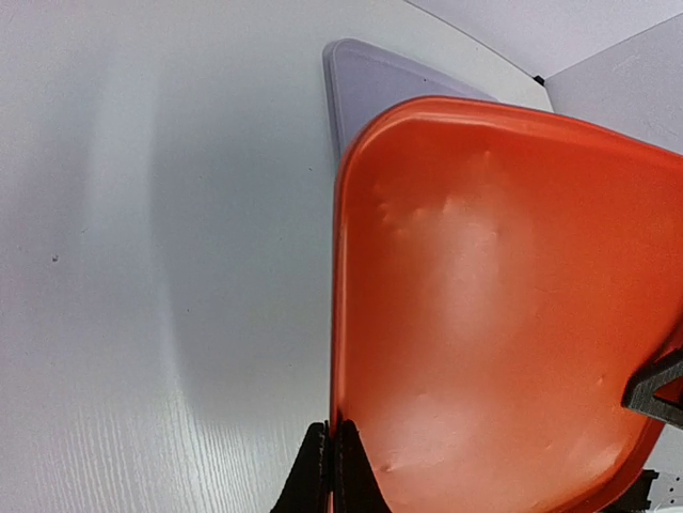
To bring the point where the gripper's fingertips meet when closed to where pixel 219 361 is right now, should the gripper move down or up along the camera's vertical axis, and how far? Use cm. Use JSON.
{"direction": "down", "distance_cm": 2.1}

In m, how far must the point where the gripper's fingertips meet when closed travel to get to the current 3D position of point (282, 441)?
0.169

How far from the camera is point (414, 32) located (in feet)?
1.354

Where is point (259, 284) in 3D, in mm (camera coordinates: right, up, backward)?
(-50, -24, -251)

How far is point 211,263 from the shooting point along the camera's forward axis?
0.775 feet

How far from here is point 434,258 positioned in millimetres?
100

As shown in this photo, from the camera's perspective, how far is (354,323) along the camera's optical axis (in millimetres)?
97

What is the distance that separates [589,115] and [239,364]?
77.3 cm

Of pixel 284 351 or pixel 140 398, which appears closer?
pixel 140 398

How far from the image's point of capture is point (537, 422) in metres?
0.119

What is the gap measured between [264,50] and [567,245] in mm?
289

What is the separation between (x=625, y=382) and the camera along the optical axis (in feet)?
0.412

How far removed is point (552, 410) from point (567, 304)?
0.151 ft

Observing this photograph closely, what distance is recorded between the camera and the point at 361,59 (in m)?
0.345

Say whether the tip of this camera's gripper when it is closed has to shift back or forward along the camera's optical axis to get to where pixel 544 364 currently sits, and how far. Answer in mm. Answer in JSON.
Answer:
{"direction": "forward", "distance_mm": 23}

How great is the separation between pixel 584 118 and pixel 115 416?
0.863 m

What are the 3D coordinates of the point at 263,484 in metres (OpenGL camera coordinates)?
(-0.049, -0.167, -0.221)

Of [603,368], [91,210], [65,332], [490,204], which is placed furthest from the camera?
[91,210]

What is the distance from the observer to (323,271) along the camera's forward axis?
0.915 feet

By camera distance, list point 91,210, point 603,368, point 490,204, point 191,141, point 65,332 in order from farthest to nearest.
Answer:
point 191,141 > point 91,210 > point 65,332 > point 603,368 > point 490,204

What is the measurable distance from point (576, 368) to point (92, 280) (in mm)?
262

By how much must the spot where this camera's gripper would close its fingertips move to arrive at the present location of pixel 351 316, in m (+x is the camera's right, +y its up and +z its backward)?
(0.006, 0.035, -0.003)

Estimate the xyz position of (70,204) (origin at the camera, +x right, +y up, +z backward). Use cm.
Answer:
(-16.9, 3.0, -19.3)

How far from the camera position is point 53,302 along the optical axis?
7.00 inches

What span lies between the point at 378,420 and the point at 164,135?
0.230m

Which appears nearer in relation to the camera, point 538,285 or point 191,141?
point 538,285

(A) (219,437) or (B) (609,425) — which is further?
(A) (219,437)
